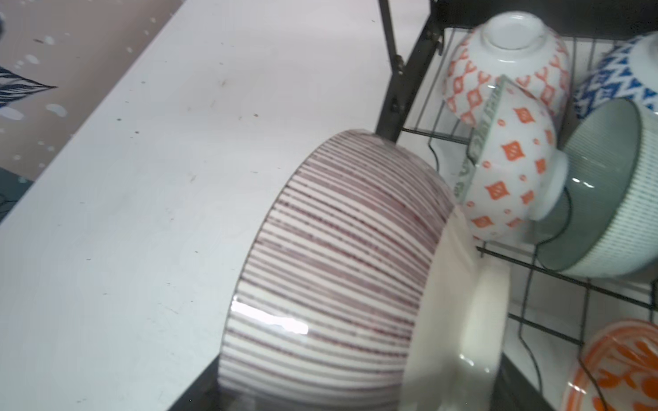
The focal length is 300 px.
the point at (283, 38) vs the point at (149, 222) nearer camera: the point at (149, 222)
the point at (14, 233) depth: 46.5cm
the point at (33, 218) depth: 46.7cm
